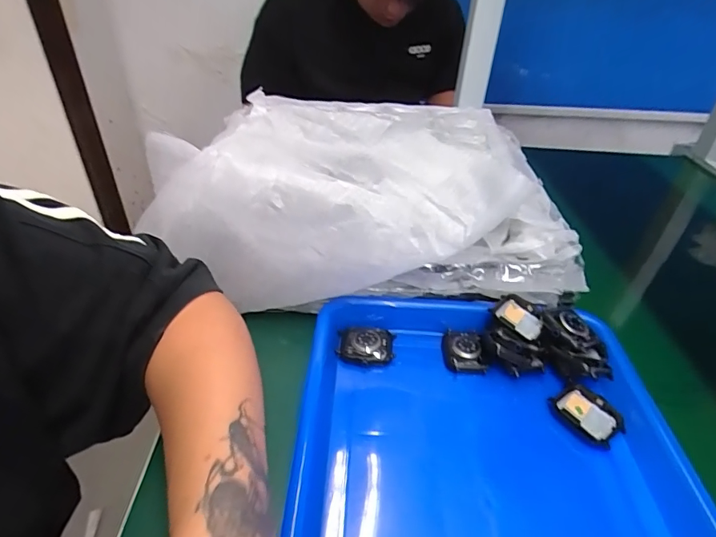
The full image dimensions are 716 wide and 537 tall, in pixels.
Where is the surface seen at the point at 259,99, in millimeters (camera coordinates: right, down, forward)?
(-122, -209, 554)

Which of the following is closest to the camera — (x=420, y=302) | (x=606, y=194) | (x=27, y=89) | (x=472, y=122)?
(x=420, y=302)

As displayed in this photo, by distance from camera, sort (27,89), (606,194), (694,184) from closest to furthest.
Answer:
(694,184) < (606,194) < (27,89)

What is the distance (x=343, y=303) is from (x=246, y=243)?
0.099 metres

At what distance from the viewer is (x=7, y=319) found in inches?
9.27

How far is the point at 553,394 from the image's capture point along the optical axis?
345 mm

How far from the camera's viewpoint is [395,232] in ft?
1.157

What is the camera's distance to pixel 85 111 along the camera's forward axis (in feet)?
3.539

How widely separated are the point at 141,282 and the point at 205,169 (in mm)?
116

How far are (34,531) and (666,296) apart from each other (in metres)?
0.938

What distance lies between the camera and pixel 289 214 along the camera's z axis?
355 mm

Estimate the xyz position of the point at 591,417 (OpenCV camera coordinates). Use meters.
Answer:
(0.175, 0.112, 0.335)

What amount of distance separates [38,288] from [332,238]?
196 millimetres

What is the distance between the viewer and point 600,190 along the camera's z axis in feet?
2.751

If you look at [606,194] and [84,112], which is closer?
[606,194]

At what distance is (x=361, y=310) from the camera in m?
0.400

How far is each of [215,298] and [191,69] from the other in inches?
50.89

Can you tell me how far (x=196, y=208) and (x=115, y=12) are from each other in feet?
4.437

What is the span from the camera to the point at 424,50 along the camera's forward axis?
1024 millimetres

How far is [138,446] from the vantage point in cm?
95.5

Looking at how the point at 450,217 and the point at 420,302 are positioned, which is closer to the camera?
the point at 450,217

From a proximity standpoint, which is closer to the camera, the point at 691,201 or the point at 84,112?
the point at 691,201

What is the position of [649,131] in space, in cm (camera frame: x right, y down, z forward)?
(83.1, -39.1, 127.1)
